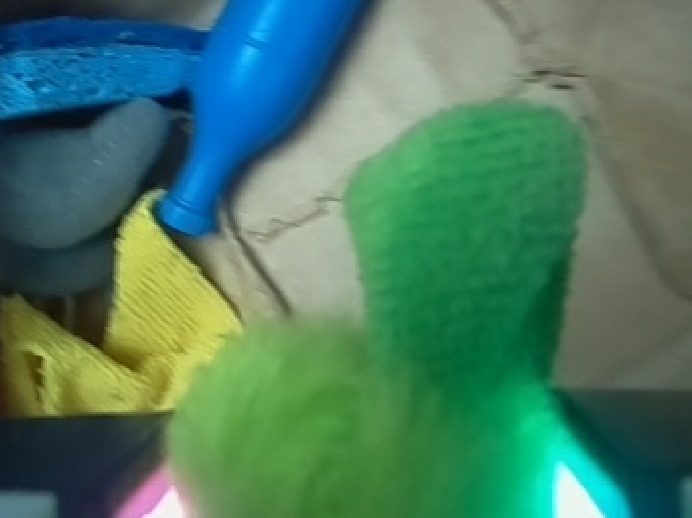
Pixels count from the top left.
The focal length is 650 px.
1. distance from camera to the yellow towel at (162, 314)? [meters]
0.187
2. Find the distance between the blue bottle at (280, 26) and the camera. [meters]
0.169
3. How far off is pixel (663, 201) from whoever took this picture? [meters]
0.183
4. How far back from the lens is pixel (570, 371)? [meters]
0.190
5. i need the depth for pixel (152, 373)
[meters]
0.184
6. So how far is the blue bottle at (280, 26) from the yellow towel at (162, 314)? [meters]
0.087
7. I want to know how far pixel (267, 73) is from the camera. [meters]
0.172
